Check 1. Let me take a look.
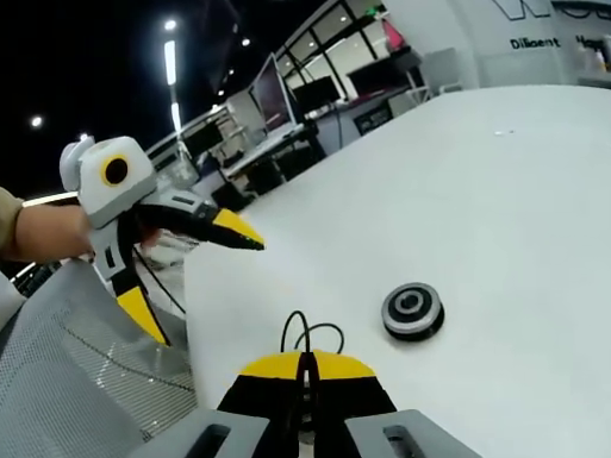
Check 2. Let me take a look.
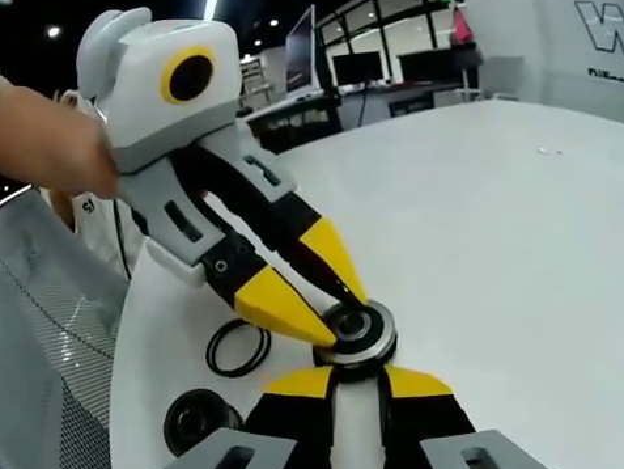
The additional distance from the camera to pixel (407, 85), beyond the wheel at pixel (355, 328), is 1.743 m.
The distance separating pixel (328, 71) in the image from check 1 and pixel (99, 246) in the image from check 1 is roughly 4.211 m.
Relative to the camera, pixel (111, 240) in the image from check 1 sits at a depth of 0.165 m.
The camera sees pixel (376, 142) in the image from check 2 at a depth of 0.484 m.
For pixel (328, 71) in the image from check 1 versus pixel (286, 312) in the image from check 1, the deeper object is pixel (328, 71) in the image from check 1.
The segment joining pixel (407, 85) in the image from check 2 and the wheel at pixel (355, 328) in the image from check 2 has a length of 2.247 m.
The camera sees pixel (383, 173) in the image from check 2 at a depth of 0.337 m.
